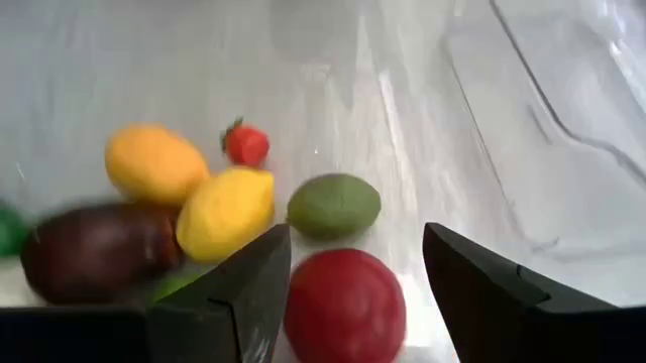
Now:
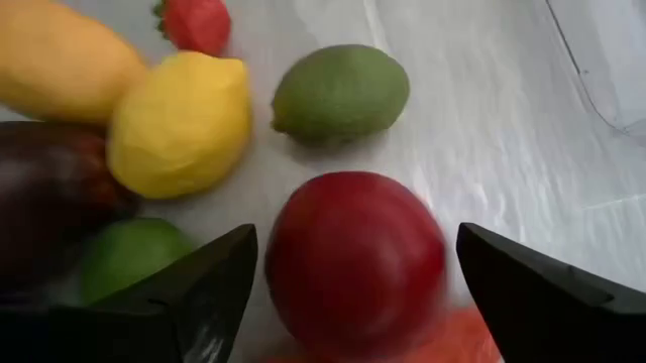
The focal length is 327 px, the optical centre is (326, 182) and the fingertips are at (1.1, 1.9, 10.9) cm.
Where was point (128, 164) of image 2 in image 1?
[190, 236]
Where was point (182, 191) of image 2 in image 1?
[219, 256]
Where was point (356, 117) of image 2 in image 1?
[342, 221]
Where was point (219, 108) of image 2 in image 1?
[253, 206]
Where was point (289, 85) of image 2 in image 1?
[299, 197]
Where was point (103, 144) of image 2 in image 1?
[175, 220]
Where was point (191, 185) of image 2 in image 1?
[226, 253]
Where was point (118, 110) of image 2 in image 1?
[189, 199]
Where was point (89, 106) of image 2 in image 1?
[172, 194]
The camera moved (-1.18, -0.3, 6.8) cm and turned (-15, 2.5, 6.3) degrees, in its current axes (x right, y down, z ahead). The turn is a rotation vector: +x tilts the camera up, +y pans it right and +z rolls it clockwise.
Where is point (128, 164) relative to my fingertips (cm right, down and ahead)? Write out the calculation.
Same point in image 1: (190, 236)
Lens distortion: small
Corrected for the turn = (190, 236) rotated by (15, -2.5, -6.3) degrees = (177, 166)
Parallax in x = 177 − 128 = 49 px
Pixels from centre = 177 − 326 = -149 px
Depth = (focal length × move right − pixels from centre × move ahead) ÷ parallax = (327 × (-1.18) − (-149) × 6.8) ÷ 49 = (-385.86 − (-1013.2)) ÷ 49 = 627.34 ÷ 49 = 12.8 cm
Right of the camera = (x − centre x) × depth ÷ focal length = (128 − 326) × 12.8 ÷ 327 = -7.8 cm
Down from the camera = (y − centre y) × depth ÷ focal length = (164 − 182) × 12.8 ÷ 327 = -0.7 cm
Offset = (right, down, depth) − fingertips = (-7.8, -0.7, 12.8) − (1.1, 1.9, 10.9) = (-8.9, -2.6, 1.9) cm
Is that point where the fingertips would close? no
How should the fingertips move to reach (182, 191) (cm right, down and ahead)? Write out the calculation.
Same point in image 1: (219, 256)
Lens distortion: small
Corrected for the turn = (219, 256) rotated by (15, -2.5, -6.3) degrees = (210, 182)
Parallax in x = 210 − 182 = 28 px
Pixels from centre = 210 − 326 = -116 px
Depth = (focal length × move right − pixels from centre × move ahead) ÷ parallax = (327 × (-1.18) − (-116) × 6.8) ÷ 28 = (-385.86 − (-788.8)) ÷ 28 = 402.94 ÷ 28 = 14.4 cm
Right of the camera = (x − centre x) × depth ÷ focal length = (182 − 326) × 14.4 ÷ 327 = -6.3 cm
Down from the camera = (y − centre y) × depth ÷ focal length = (191 − 182) × 14.4 ÷ 327 = 0.4 cm
Offset = (right, down, depth) − fingertips = (-6.3, 0.4, 14.4) − (1.1, 1.9, 10.9) = (-7.4, -1.5, 3.5) cm
Is that point where the fingertips would close? no
